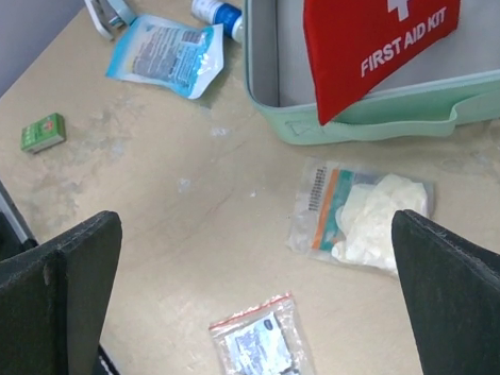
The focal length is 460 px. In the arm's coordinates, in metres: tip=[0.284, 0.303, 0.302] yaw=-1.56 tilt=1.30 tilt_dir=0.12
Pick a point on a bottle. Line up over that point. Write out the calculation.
Bottle: at (216, 12)
Going straight down, the gripper lands at: (378, 304)
Gap right in the picture ≈ -0.146 m
Gap up in the picture ≈ 0.326 m
Picture right, in the arm's axes = (cos(yaw), sin(yaw)) = (cos(-1.56), sin(-1.56)) = (0.011, -1.000)
Picture up, in the arm's axes = (-sin(yaw), cos(yaw)) = (1.000, 0.011)
Move = gap right * picture right + gap up * picture up = -0.146 * (0.011, -1.000) + 0.326 * (1.000, 0.011) = (0.324, 0.150) m
Goal = tip + move = (0.284, 0.303) + (0.324, 0.150) = (0.608, 0.453) m
Distance to move = sqrt(0.324^2 + 0.150^2) = 0.357 m
Lined up before the move (within 0.02 m)? 0.357 >= 0.02, so no
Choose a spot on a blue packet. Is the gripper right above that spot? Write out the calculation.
Blue packet: at (168, 54)
Going straight down, the gripper lands at: (378, 304)
Gap right in the picture ≈ -0.216 m
Gap up in the picture ≈ 0.294 m
Picture right, in the arm's axes = (cos(yaw), sin(yaw)) = (cos(-1.56), sin(-1.56)) = (0.011, -1.000)
Picture up, in the arm's axes = (-sin(yaw), cos(yaw)) = (1.000, 0.011)
Move = gap right * picture right + gap up * picture up = -0.216 * (0.011, -1.000) + 0.294 * (1.000, 0.011) = (0.292, 0.219) m
Goal = tip + move = (0.284, 0.303) + (0.292, 0.219) = (0.576, 0.522) m
Distance to move = sqrt(0.292^2 + 0.219^2) = 0.365 m
Lined up (within 0.02 m)? 0.365 >= 0.02, so no
